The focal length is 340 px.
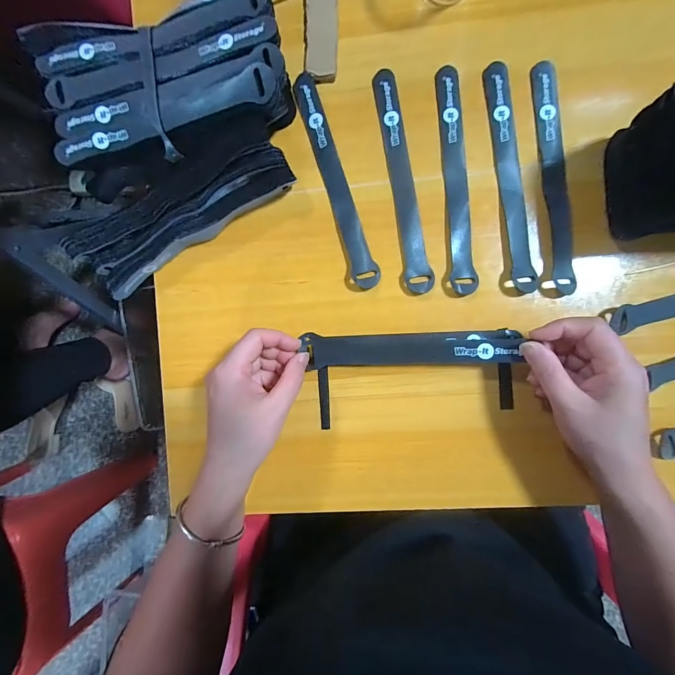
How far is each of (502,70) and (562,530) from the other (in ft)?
1.490

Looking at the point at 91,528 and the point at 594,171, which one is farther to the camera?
the point at 91,528

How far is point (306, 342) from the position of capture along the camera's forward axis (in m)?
0.313

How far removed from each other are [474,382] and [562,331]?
8.1 cm

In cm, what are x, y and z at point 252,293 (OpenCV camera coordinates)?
(-8.1, -4.1, 31.9)

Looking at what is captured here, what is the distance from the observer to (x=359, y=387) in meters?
0.314

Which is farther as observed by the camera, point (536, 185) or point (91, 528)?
point (91, 528)

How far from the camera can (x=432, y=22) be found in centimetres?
32.0

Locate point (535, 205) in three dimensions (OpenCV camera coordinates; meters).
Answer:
(0.173, -0.116, 0.296)

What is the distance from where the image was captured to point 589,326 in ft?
0.792

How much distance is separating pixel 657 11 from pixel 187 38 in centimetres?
40.7

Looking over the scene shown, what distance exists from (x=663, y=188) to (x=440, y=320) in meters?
0.176

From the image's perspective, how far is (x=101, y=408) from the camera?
0.876m

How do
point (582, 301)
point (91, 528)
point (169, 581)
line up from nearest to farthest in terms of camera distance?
point (169, 581), point (582, 301), point (91, 528)

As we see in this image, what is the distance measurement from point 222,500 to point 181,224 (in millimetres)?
239

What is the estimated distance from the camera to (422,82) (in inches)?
12.36

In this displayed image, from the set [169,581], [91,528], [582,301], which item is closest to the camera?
[169,581]

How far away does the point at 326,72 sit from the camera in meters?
0.316

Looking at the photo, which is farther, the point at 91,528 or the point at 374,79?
the point at 91,528

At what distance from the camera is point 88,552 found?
0.914 m

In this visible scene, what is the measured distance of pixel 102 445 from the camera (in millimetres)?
883

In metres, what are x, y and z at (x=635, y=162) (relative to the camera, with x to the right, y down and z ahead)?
(0.232, -0.136, 0.263)

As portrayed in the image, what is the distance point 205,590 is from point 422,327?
0.884ft
